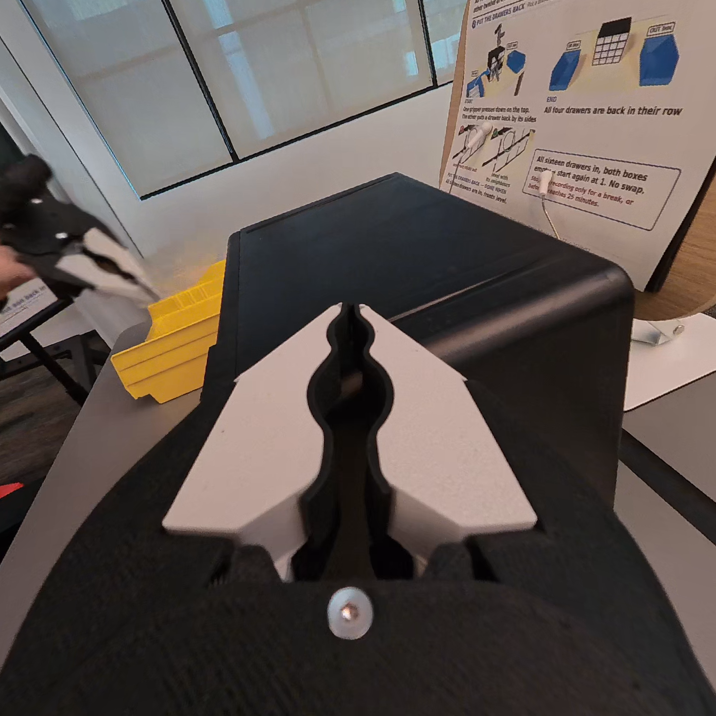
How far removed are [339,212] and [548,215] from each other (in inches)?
6.36

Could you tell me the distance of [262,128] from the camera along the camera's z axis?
2631 mm

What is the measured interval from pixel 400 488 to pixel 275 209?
10.049ft

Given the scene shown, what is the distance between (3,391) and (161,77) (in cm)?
228.3

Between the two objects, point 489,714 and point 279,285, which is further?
point 279,285

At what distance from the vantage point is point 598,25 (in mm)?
240

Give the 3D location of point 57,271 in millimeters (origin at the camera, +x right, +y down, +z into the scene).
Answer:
(-318, -92, 409)

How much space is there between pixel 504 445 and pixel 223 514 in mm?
54

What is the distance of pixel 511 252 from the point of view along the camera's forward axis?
0.547 ft

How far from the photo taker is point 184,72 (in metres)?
2.365

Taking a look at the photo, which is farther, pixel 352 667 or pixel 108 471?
pixel 108 471

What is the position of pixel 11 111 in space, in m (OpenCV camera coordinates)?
(-1.798, -1.280, 1.973)

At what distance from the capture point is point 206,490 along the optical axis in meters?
0.071

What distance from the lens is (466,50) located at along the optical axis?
0.378m

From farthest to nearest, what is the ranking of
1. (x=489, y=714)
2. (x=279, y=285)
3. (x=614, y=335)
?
(x=279, y=285) > (x=614, y=335) > (x=489, y=714)

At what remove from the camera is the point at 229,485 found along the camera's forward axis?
7.2 centimetres

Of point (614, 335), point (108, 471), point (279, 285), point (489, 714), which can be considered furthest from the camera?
point (108, 471)

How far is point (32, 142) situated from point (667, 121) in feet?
9.676

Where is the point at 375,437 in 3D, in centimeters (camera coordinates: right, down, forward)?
(0.4, 1.6, 8.1)

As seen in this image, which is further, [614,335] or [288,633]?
[614,335]

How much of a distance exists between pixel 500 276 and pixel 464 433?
94mm

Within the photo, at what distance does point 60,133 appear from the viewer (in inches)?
90.18

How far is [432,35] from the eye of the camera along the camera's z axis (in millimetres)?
2611
